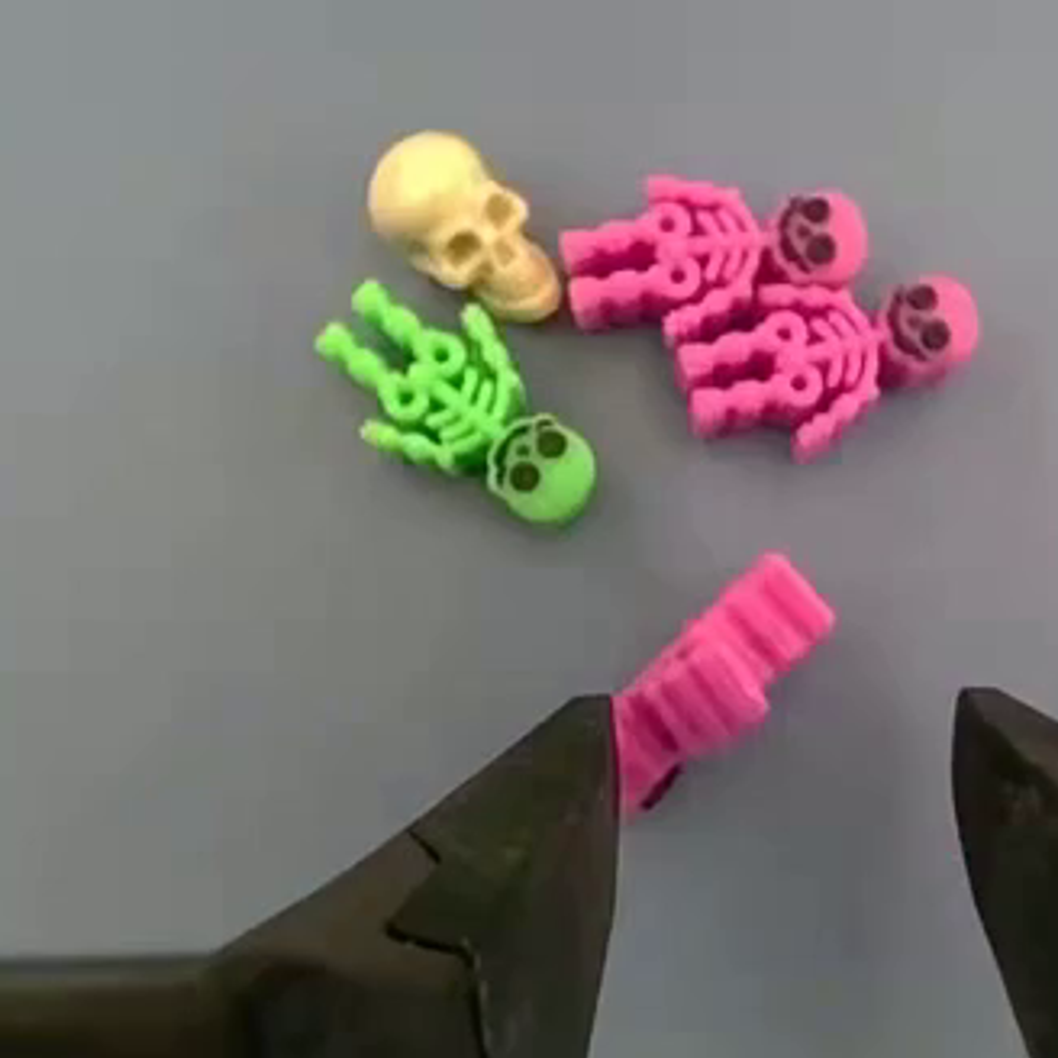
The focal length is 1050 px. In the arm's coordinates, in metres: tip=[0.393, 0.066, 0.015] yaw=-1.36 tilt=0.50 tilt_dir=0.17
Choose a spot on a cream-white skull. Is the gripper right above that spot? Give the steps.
Cream-white skull: at (446, 211)
Spot straight below the gripper: (759, 758)
Offset right in the picture ≈ -0.037 m
Offset up in the picture ≈ 0.061 m
Picture right, in the arm's axes = (cos(yaw), sin(yaw)) = (cos(-1.36), sin(-1.36)) = (0.209, -0.978)
Picture up, in the arm's axes = (-sin(yaw), cos(yaw)) = (0.978, 0.209)
Move = offset right * picture right + offset up * picture up = -0.037 * (0.209, -0.978) + 0.061 * (0.978, 0.209) = (0.052, 0.049) m
New position = tip + move = (0.393, 0.066) + (0.052, 0.049) = (0.445, 0.115) m
Length of the move = sqrt(0.052^2 + 0.049^2) = 0.071 m
Lined up (within 0.02 m)? 0.071 >= 0.02, so no
